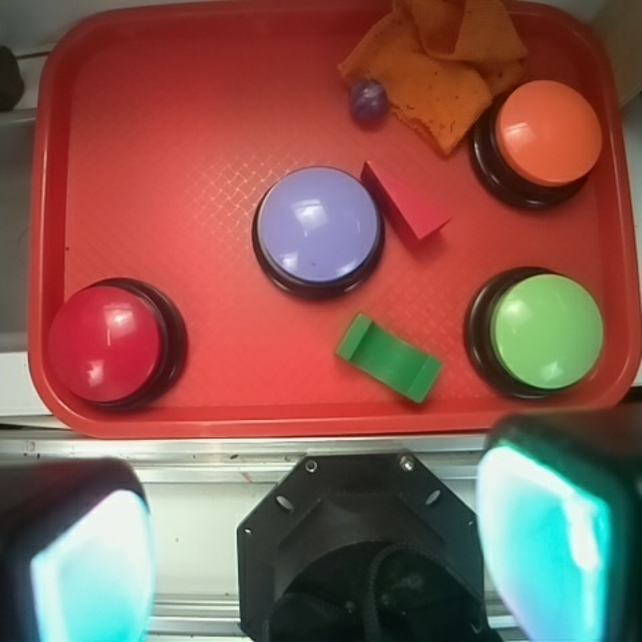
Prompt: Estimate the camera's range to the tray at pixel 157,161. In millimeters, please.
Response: About 301 mm

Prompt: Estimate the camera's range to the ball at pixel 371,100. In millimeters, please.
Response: About 285 mm

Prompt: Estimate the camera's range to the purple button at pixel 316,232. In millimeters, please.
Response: About 268 mm

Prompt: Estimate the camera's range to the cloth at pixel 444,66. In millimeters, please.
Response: About 289 mm

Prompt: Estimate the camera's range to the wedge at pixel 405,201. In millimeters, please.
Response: About 268 mm

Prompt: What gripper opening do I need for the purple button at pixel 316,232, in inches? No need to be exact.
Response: About 3 in

